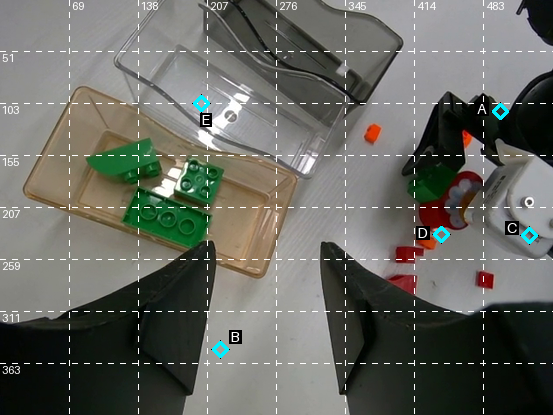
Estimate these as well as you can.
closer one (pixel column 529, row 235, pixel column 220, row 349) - pixel column 529, row 235
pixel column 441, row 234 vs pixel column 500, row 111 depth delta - 8.6 centimetres
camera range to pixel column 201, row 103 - 31.0 centimetres
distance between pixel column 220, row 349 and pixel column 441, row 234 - 24.6 centimetres
